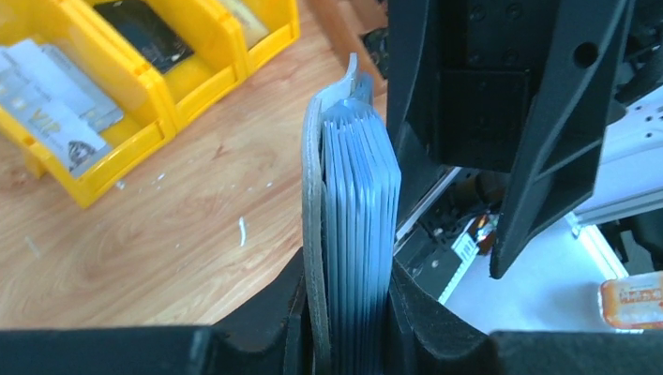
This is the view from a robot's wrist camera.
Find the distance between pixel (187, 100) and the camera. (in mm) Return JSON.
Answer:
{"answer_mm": 449}
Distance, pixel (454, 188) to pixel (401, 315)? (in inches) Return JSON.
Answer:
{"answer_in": 23.9}
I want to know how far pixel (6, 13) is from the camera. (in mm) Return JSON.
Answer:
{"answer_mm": 385}
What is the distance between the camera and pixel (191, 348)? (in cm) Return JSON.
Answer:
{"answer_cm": 3.7}
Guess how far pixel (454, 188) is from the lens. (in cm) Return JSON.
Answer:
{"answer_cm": 66.1}
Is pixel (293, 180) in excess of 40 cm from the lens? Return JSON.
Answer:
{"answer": true}
